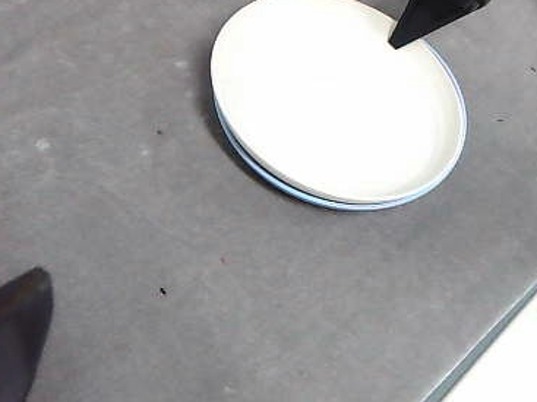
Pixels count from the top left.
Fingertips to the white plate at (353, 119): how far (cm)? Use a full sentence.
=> The gap from the gripper tips to the white plate at (353, 119) is around 40.4 cm.
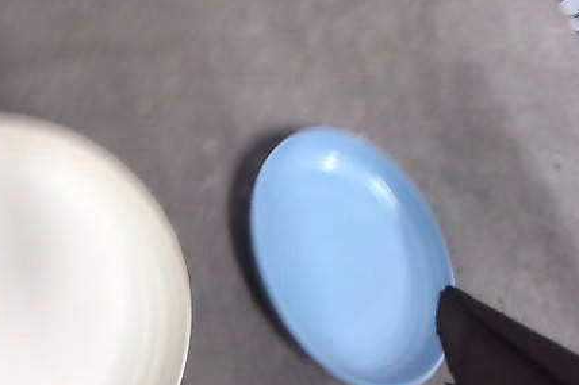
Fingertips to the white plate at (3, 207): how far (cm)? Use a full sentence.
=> The gap from the gripper tips to the white plate at (3, 207) is around 25.3 cm.
